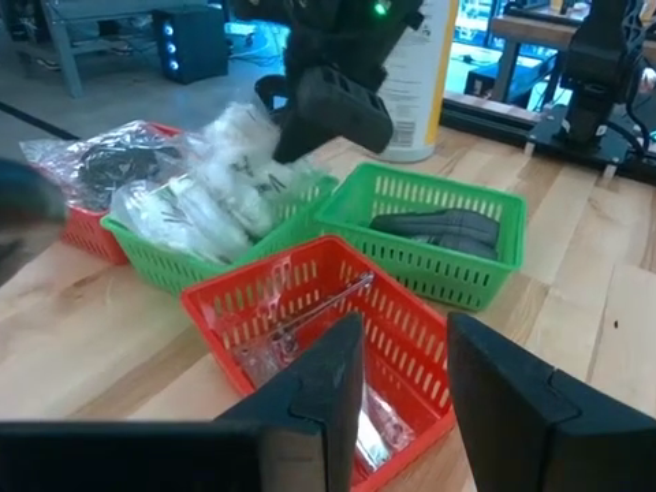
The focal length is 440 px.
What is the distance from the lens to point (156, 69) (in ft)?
12.73

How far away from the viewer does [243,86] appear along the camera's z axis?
3.58m

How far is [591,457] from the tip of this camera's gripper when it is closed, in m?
0.06

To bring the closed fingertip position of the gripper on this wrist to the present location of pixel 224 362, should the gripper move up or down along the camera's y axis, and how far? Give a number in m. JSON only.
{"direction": "down", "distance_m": 0.038}

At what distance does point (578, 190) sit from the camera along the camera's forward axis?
50.9cm

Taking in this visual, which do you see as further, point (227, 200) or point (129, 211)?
point (227, 200)

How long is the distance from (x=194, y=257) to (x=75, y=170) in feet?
0.55

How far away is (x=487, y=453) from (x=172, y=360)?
0.833 feet

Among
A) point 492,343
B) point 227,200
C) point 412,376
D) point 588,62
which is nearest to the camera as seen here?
point 492,343

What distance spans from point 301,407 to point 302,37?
0.26 meters

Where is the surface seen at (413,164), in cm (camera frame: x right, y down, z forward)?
(10.8, -10.2, 55.1)

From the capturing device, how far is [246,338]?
0.29 metres

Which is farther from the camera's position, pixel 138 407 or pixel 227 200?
pixel 227 200

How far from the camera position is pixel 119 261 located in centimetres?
36.9

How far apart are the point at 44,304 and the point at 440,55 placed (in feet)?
1.45

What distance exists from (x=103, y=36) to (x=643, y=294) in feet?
13.81

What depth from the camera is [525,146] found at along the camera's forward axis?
23.87 inches

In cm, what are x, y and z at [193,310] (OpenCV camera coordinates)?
(-7.3, 3.6, 24.9)

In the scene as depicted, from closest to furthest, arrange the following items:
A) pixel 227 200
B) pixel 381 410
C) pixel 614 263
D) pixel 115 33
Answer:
pixel 381 410, pixel 227 200, pixel 614 263, pixel 115 33

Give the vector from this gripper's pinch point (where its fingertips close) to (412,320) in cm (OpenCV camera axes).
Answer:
(3.0, 2.5, 15.5)

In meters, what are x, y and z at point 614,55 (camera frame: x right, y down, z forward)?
(0.328, -0.219, 0.475)

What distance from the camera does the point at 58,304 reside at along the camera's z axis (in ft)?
1.09

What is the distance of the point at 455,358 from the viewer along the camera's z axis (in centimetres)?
9.3

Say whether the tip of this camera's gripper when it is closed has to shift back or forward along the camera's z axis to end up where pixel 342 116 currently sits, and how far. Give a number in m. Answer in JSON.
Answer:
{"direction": "forward", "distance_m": 0.134}

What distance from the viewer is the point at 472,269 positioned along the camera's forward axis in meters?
0.30

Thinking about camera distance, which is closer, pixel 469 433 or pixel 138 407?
pixel 469 433

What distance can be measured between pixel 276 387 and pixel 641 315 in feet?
1.23
